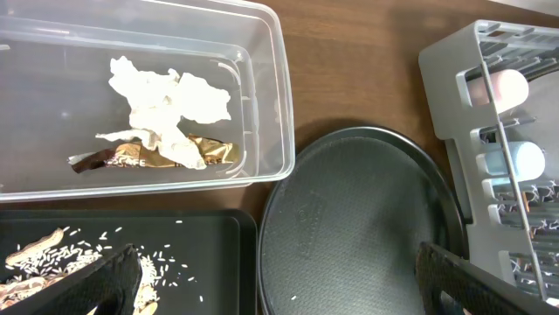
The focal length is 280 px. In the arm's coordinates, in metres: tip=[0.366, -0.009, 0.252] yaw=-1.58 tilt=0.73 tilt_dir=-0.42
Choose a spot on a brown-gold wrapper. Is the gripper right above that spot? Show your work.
Brown-gold wrapper: at (141, 159)
Spot straight below the gripper: (202, 227)
Gap right in the picture: about -0.071 m
Gap up in the picture: about 0.070 m
Picture right, in the arm's axes = (cos(yaw), sin(yaw)) = (cos(-1.58), sin(-1.58)) = (-0.009, -1.000)
Picture up, in the arm's axes = (-sin(yaw), cos(yaw)) = (1.000, -0.009)
Move = gap right * picture right + gap up * picture up = -0.071 * (-0.009, -1.000) + 0.070 * (1.000, -0.009) = (0.071, 0.070) m
Goal = tip + move = (0.366, -0.009) + (0.071, 0.070) = (0.437, 0.061) m
Distance to move = sqrt(0.071^2 + 0.070^2) = 0.100 m
Lined up (within 0.02 m)? 0.100 >= 0.02, so no
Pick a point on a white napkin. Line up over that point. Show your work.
White napkin: at (167, 108)
Spot straight below the gripper: (202, 227)
Gap right in the picture: about -0.050 m
Gap up in the picture: about 0.129 m
Picture right, in the arm's axes = (cos(yaw), sin(yaw)) = (cos(-1.58), sin(-1.58)) = (-0.009, -1.000)
Picture up, in the arm's axes = (-sin(yaw), cos(yaw)) = (1.000, -0.009)
Move = gap right * picture right + gap up * picture up = -0.050 * (-0.009, -1.000) + 0.129 * (1.000, -0.009) = (0.129, 0.049) m
Goal = tip + move = (0.366, -0.009) + (0.129, 0.049) = (0.495, 0.040) m
Distance to move = sqrt(0.129^2 + 0.049^2) = 0.138 m
Lined up before moving (within 0.02 m)? 0.138 >= 0.02, so no
